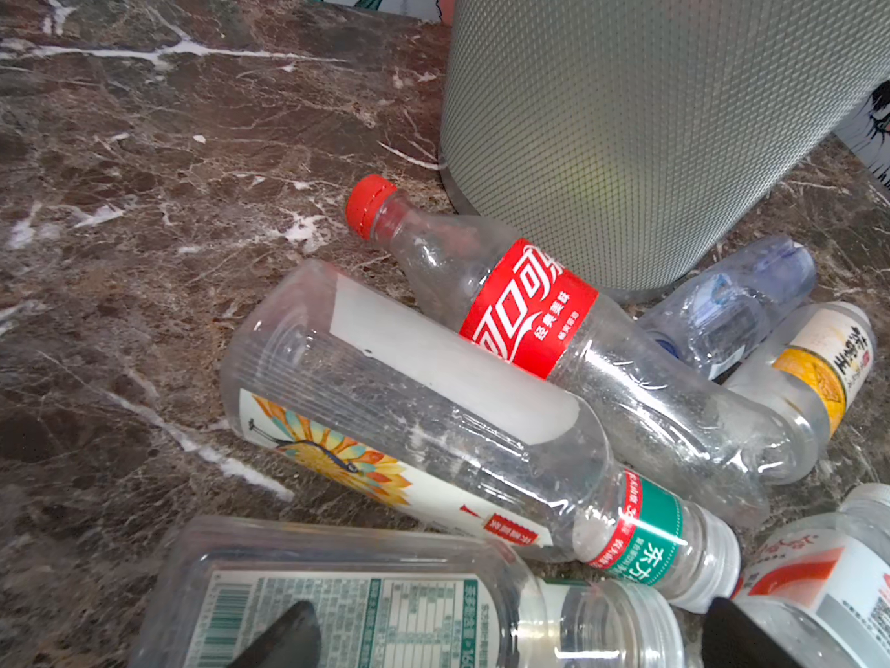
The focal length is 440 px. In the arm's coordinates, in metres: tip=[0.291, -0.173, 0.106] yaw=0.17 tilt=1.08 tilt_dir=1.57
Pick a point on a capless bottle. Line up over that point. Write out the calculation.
Capless bottle: at (369, 631)
Going straight down, the gripper lands at: (464, 639)
Error right in the image ≈ -0.026 m
Error up in the image ≈ 0.001 m
Image right, in the arm's axes = (cos(yaw), sin(yaw)) = (cos(0.17), sin(0.17)) = (0.986, 0.169)
Image up, in the arm's axes = (-sin(yaw), cos(yaw)) = (-0.169, 0.986)
Move = error right · image right + error up · image up = -0.026 · (0.986, 0.169) + 0.001 · (-0.169, 0.986) = (-0.026, -0.003) m
Goal = tip + move = (0.291, -0.173) + (-0.026, -0.003) = (0.265, -0.176) m
Distance to move = √((-0.026)² + (-0.003)²) = 0.026 m
Lined up before the move (within 0.02 m)? 0.026 ≥ 0.02, so no
